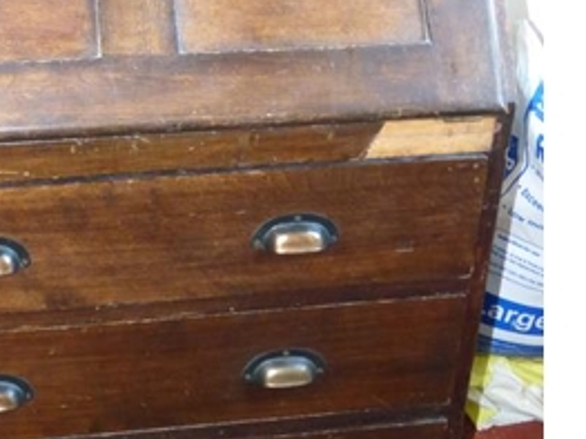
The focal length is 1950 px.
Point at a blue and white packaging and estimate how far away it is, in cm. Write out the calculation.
Pixel: (520, 219)
Endpoints: (511, 353), (529, 23)
Apparent size = sqrt((529 - 511)^2 + (353 - 23)^2) = 330 px
Actual size ≈ 42.2 cm
Depth = focal length * actual size / apparent size = 1950 * 42.2 / 330 = 249.4 cm
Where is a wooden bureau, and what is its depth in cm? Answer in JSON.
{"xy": [119, 148], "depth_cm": 189.6}
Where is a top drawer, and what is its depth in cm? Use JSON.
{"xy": [125, 246], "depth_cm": 195.7}
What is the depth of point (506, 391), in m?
2.600
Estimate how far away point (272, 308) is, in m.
2.029
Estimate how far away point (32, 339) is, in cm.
199.2
